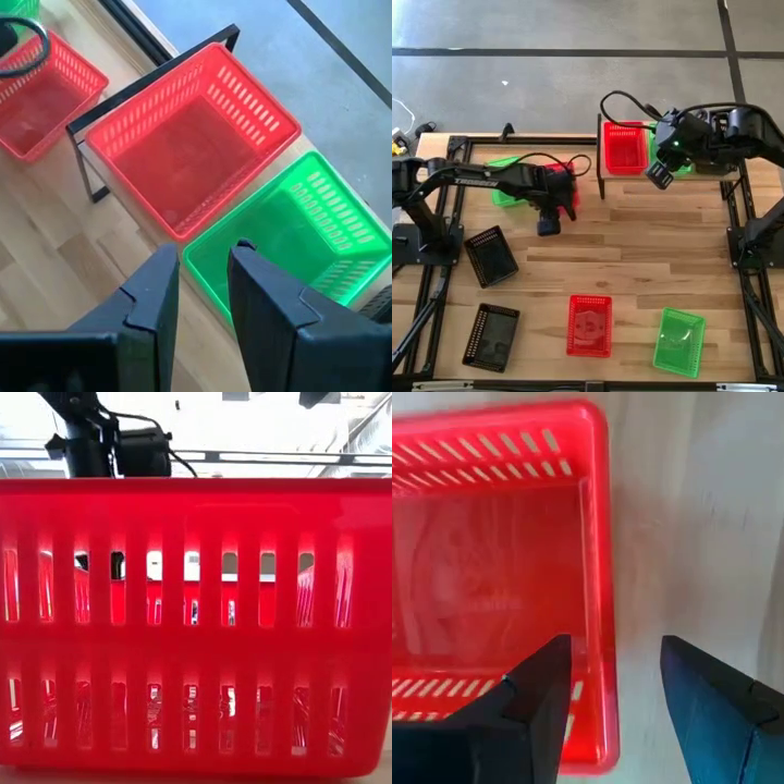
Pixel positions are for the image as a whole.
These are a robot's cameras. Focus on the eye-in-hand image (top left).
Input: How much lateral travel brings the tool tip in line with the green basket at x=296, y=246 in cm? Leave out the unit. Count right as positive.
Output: 10.9
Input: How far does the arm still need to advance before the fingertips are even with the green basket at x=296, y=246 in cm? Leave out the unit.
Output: 20.6
